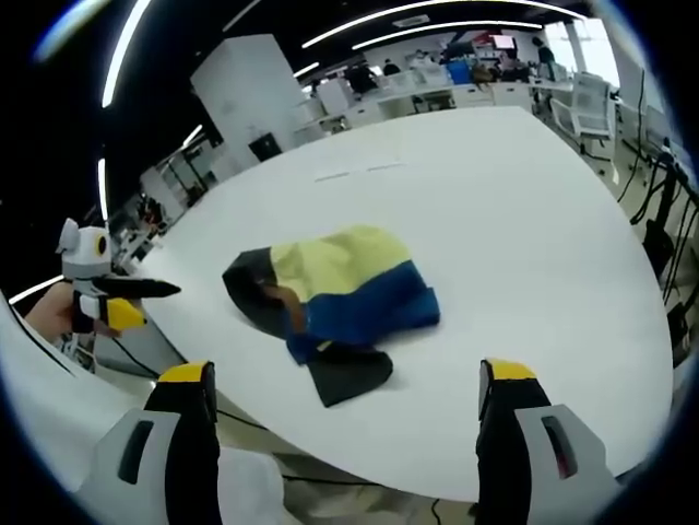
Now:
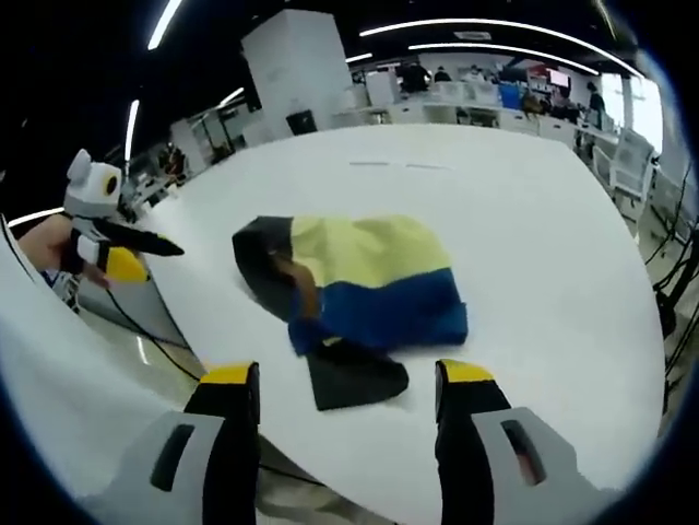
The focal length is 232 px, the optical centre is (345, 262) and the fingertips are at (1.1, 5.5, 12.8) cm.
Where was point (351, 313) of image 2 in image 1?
[334, 319]
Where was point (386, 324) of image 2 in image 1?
[364, 321]
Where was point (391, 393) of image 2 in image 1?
[382, 379]
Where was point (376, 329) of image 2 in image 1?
[357, 328]
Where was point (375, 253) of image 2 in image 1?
[343, 263]
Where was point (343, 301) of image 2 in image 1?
[325, 310]
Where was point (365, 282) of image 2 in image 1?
[340, 290]
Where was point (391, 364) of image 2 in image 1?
[376, 354]
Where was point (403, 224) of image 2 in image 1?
[363, 233]
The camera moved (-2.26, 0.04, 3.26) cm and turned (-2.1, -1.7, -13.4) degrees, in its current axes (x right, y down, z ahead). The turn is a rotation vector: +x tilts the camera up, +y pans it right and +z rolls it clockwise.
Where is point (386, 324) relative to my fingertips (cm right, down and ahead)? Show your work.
In image 1: (364, 321)
Lens distortion: small
Corrected for the turn = (364, 321) rotated by (2.1, 1.7, 13.4) degrees = (358, 316)
Parallax in x = 358 - 386 = -28 px
Pixels from centre = 358 - 345 = 13 px
Depth = (focal length * move right - pixels from centre * move ahead) / parallax = (232 * (-2.26) - 13 * 3.26) / (-28) = (-524.32 - 42.38) / (-28) = -566.7 / (-28) = 20.2 cm
Right of the camera ~ 3.6 cm
Down from the camera ~ 5.6 cm
From the fingertips = (right, down, depth) - fingertips = (3.6, 5.6, 20.2) - (1.1, 5.5, 12.8) = (2.5, 0.1, 7.4) cm
Between the fingers? no
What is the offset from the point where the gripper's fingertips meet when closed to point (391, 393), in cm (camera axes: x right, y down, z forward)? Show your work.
In image 1: (382, 379)
Lens distortion: too large to triangulate
Depth by eye ~ 16.0 cm
Right of the camera ~ 3.6 cm
Down from the camera ~ 10.3 cm
From the fingertips = (right, down, depth) - fingertips = (3.6, 10.3, 16.0) - (1.1, 5.5, 12.8) = (2.5, 4.8, 3.2) cm
Between the fingers? no
